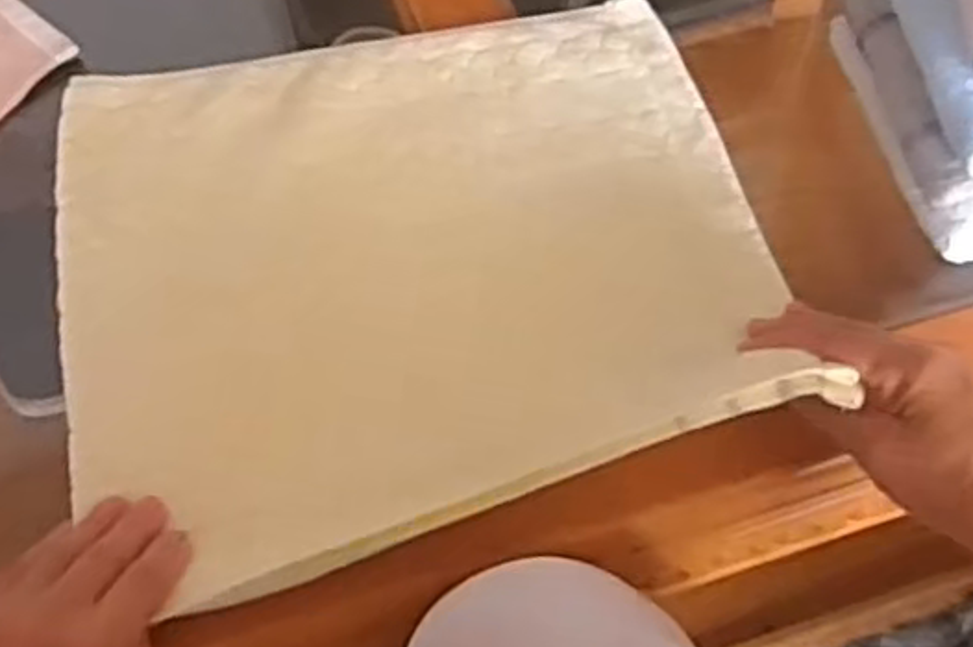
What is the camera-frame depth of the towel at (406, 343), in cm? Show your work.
Opposite edges: (68, 501), (781, 269)
Real size parallel to the image plane ≈ 37.3 cm
Apparent size = √((781 - 68)² + (501 - 269)²) = 750 px
Focal length ≈ 1170 px
Depth = focal length · real size / apparent size = 1170 · 37.3 / 750 = 58.2 cm
